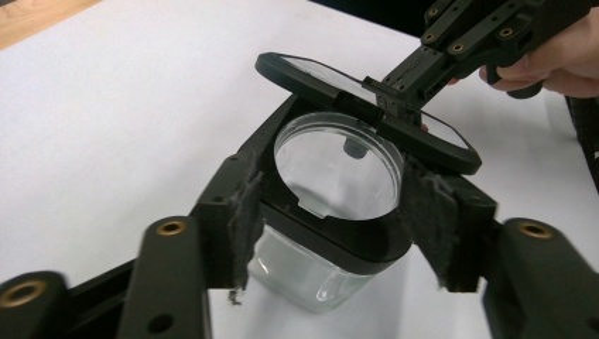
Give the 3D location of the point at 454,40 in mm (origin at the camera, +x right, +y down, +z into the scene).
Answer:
(89, -75, 175)

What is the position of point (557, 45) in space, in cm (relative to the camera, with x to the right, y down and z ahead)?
(13.7, -6.6, 16.2)

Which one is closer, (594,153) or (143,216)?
(143,216)

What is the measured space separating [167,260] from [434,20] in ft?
0.660

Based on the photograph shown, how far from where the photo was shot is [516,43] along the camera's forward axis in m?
0.153

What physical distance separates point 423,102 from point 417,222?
4.02 inches

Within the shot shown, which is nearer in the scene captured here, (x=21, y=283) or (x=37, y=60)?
(x=21, y=283)

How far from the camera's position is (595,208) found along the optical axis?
0.256 metres

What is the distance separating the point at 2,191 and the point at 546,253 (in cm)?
24.9

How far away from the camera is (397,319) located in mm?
172

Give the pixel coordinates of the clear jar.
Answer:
(325, 239)

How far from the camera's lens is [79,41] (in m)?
0.266

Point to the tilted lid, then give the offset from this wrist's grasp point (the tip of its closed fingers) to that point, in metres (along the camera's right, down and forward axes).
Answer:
(366, 106), offset (0.013, -0.023, -0.007)

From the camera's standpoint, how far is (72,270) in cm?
15.7

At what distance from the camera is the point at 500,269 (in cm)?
6.8

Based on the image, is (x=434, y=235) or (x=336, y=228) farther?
(x=336, y=228)

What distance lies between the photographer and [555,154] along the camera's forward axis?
291 mm

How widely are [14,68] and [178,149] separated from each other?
0.148 m

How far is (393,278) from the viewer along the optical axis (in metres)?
0.186
